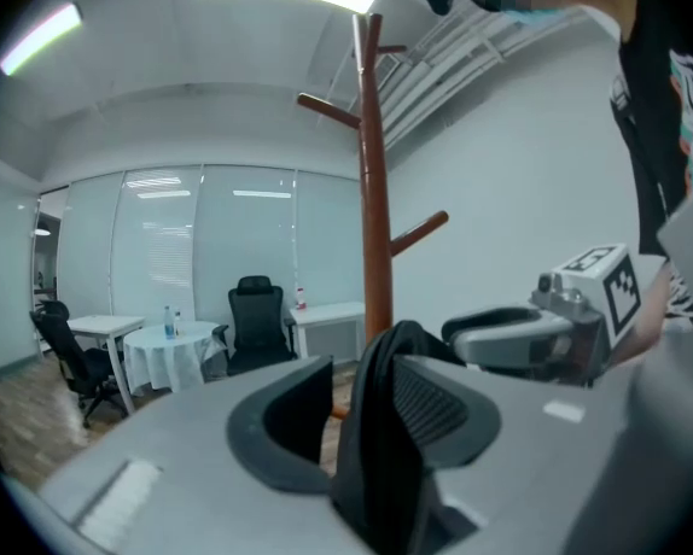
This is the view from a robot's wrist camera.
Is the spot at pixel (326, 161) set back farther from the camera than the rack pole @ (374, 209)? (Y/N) Y
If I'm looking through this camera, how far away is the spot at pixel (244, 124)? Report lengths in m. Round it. about 1.65 m
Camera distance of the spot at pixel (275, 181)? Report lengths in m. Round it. about 1.87 m
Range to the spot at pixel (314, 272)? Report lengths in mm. about 2075 mm
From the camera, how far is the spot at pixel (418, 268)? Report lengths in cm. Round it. about 211 cm
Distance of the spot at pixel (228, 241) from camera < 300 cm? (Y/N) Y
